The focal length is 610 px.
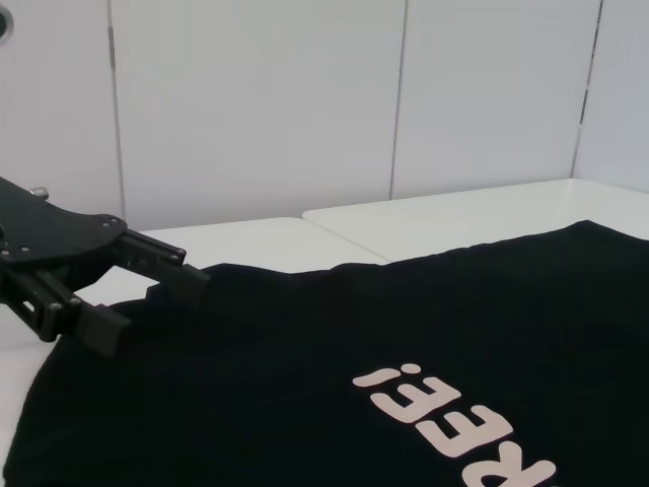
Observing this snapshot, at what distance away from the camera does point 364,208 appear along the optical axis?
2.890 feet

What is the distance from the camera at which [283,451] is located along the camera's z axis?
0.333 metres

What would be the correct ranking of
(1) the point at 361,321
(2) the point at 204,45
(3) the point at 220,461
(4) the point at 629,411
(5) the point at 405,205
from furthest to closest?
(5) the point at 405,205 > (2) the point at 204,45 > (1) the point at 361,321 > (4) the point at 629,411 > (3) the point at 220,461

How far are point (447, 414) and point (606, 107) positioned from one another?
0.866m

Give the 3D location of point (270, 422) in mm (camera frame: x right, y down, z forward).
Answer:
(-35, 103, 358)

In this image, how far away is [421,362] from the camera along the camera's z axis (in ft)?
1.442

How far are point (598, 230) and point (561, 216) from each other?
0.277ft

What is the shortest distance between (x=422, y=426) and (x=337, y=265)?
0.941 ft

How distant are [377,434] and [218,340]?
15.1cm

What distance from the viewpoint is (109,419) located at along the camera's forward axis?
351mm

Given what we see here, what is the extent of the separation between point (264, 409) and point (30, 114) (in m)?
0.495

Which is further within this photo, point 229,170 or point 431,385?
point 229,170

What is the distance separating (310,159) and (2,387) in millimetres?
550

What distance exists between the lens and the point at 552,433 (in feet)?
1.189

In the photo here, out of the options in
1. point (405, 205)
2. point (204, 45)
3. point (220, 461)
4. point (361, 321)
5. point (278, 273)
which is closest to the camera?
point (220, 461)

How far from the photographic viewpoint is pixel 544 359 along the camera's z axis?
0.453m

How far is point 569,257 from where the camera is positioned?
2.271 feet

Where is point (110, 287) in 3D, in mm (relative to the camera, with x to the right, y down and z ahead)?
(-200, 39, 559)

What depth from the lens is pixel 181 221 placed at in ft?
2.651

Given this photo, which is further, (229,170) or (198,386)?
(229,170)

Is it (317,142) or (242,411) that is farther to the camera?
(317,142)

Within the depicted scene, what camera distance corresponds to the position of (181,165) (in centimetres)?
78.4

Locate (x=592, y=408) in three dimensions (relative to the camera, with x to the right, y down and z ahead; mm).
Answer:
(165, 103, 390)
